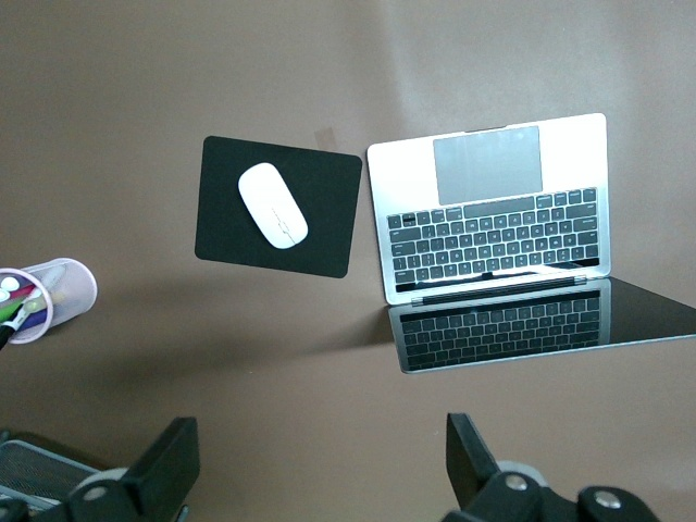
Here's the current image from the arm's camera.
depth from camera for the point at 139,74
A rough figure will do. Say it as you would aloud.
Fifty-three centimetres
The point at 214,310 closer than 100 centimetres to the lens? Answer yes or no.
Yes
What's the camera's distance to the point at 302,388? A rough figure will do. Say it as you would aloud.
Fifty-nine centimetres
